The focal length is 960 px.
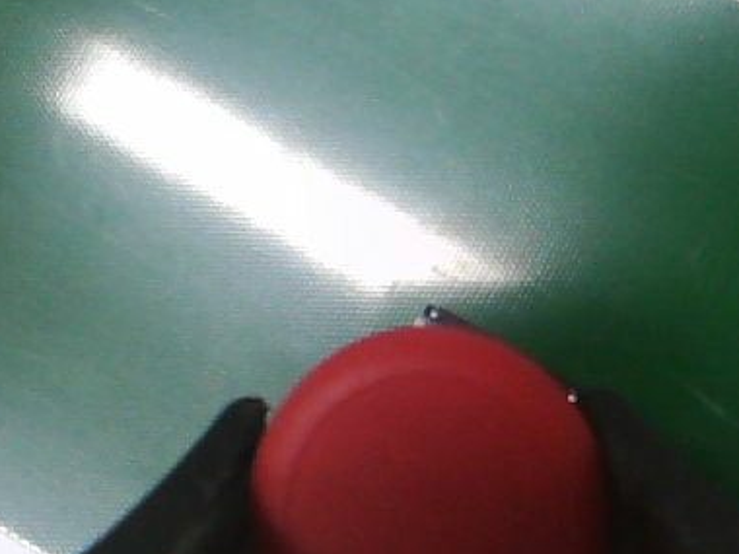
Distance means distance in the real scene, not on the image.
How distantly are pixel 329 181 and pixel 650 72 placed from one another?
0.063 m

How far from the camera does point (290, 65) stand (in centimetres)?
18.2

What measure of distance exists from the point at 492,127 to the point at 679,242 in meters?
0.040

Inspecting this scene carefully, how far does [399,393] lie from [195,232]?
95 mm

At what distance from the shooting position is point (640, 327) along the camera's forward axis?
0.171 meters

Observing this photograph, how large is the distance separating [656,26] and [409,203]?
0.185 ft

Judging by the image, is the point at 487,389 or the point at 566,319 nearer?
the point at 487,389

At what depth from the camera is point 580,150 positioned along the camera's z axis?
0.569ft

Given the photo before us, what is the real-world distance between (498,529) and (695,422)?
89mm

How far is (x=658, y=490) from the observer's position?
0.090 metres

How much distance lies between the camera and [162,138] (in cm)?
18.5

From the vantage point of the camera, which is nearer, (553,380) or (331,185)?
(553,380)

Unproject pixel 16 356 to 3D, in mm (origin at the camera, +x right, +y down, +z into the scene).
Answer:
(-66, 15, 187)

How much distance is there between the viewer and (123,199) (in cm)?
18.5

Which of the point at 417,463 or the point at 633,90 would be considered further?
the point at 633,90

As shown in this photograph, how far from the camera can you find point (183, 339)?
0.600 ft

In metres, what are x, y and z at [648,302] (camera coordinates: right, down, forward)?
(0.050, 0.005, 0.171)

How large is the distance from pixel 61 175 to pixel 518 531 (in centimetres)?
13.2

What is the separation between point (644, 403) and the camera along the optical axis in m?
0.171

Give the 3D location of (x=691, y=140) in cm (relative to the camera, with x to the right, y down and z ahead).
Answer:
(5.9, -2.5, 17.1)

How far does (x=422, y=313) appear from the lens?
0.176 meters
